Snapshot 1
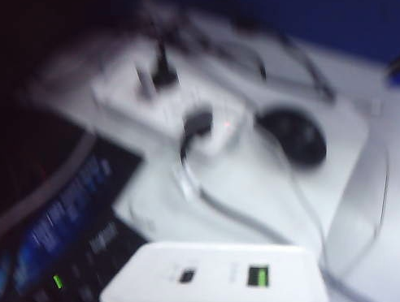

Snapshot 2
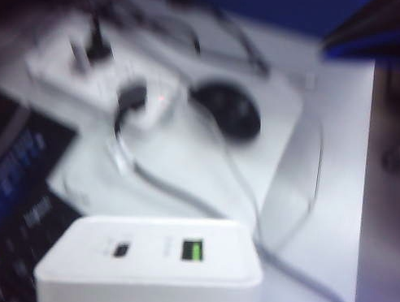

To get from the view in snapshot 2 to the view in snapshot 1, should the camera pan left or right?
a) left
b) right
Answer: a
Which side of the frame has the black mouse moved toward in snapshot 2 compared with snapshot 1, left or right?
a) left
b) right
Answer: a
